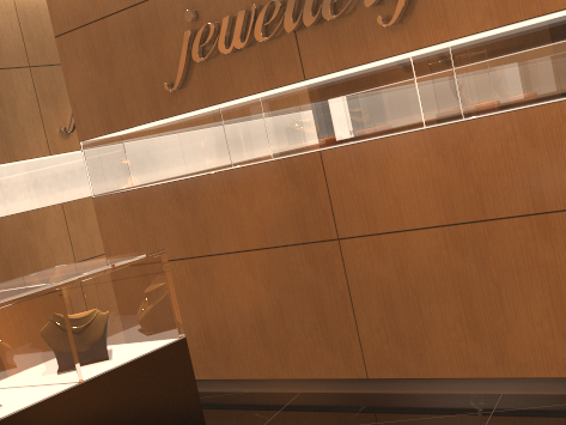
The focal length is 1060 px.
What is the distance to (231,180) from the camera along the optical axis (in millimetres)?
6559

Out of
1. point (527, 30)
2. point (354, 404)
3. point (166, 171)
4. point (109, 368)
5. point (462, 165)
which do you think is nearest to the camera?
point (109, 368)

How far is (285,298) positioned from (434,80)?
1710 mm

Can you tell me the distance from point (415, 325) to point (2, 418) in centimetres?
294

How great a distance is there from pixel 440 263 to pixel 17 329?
2.75 m

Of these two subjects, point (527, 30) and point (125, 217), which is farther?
point (125, 217)

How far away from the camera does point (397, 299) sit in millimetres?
5895

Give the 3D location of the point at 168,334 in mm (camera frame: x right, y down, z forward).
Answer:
(-460, 488, 4213)

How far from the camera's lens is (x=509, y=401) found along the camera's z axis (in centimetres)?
546

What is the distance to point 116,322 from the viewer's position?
156 inches

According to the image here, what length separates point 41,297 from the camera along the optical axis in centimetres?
366

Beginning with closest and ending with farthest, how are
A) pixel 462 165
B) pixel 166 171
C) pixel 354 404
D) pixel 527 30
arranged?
pixel 527 30
pixel 462 165
pixel 354 404
pixel 166 171

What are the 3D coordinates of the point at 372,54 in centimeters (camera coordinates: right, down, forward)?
(47, -83, 570)

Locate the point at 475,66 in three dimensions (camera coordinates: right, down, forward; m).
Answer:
(0.95, -0.72, 5.32)

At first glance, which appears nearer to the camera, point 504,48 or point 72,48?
point 504,48

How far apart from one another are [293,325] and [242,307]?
43 cm

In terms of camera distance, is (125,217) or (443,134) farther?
(125,217)

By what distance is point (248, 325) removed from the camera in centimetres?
670

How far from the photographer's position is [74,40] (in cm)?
729

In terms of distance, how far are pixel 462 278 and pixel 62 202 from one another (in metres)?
4.28

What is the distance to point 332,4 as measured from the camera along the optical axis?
576 cm

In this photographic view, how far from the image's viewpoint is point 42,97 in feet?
28.9

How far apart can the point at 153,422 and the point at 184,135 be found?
3009 millimetres
